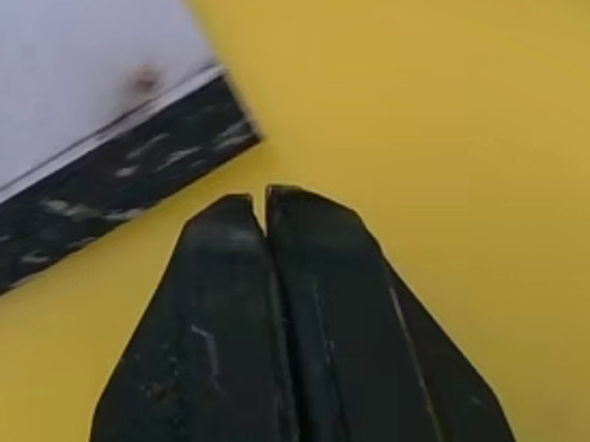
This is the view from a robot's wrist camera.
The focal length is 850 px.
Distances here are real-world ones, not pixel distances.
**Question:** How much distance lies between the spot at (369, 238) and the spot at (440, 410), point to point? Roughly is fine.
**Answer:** approx. 2 cm

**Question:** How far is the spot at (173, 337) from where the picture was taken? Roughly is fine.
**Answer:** approx. 7 cm

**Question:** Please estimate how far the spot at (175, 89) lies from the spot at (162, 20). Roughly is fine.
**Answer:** approx. 1 cm

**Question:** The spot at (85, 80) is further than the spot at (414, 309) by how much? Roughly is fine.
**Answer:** approx. 3 cm

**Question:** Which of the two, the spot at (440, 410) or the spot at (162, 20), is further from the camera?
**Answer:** the spot at (162, 20)

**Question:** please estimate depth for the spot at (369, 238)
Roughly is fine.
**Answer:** approx. 8 cm

